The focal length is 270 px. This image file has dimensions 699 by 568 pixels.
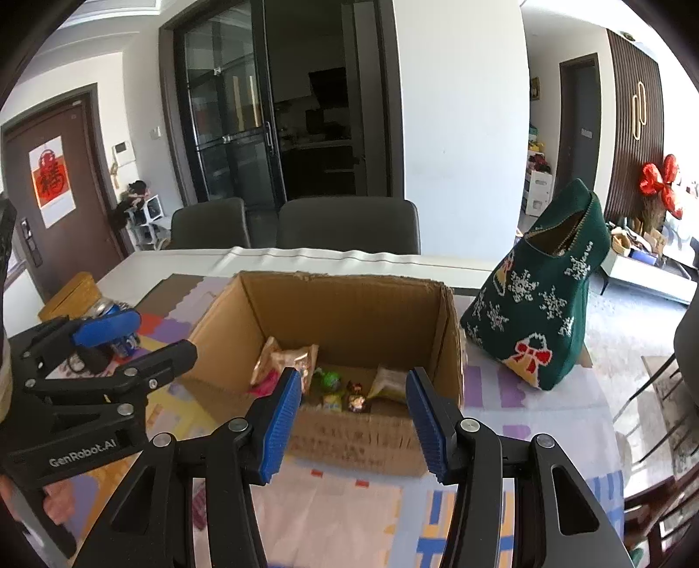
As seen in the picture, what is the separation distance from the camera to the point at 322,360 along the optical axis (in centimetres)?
36.0

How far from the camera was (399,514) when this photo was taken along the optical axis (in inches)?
8.06

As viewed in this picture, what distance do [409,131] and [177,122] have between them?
5.131 ft

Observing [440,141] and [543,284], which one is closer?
[543,284]

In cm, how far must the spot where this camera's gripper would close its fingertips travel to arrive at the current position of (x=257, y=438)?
6.5

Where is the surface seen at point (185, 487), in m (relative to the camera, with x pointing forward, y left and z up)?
(0.055, 0.051, -0.057)

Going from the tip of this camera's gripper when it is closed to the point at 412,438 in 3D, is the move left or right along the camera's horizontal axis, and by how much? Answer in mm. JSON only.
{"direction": "right", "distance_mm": 38}

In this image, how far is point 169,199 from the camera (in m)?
1.596

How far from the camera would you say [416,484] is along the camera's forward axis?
229 mm

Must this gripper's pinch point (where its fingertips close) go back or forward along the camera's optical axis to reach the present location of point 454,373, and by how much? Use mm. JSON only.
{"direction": "forward", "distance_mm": 53}

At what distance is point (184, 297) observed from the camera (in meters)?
0.542

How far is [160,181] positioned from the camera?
4.956 feet

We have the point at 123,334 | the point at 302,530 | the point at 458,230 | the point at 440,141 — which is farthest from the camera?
the point at 458,230

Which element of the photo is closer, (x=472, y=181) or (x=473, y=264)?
(x=473, y=264)

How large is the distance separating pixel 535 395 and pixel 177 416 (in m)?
0.501

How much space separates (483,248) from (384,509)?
4.455 feet

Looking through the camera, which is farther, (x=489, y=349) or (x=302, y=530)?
(x=489, y=349)

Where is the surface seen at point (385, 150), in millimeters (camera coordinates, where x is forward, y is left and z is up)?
(1179, -161, 747)

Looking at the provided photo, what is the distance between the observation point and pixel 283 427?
0.087m

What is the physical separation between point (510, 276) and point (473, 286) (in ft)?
0.791

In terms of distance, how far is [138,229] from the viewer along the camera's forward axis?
1.609 m

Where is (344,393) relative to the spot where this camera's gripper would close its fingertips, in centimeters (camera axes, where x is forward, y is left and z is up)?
(19.2, 1.2, -7.8)

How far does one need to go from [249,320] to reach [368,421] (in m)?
0.223

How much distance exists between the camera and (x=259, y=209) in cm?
165.1

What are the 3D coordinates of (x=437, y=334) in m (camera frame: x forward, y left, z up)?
(0.279, -0.090, -0.036)

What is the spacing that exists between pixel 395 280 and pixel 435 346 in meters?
0.090

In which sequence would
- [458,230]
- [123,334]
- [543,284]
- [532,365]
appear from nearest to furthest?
1. [123,334]
2. [543,284]
3. [532,365]
4. [458,230]
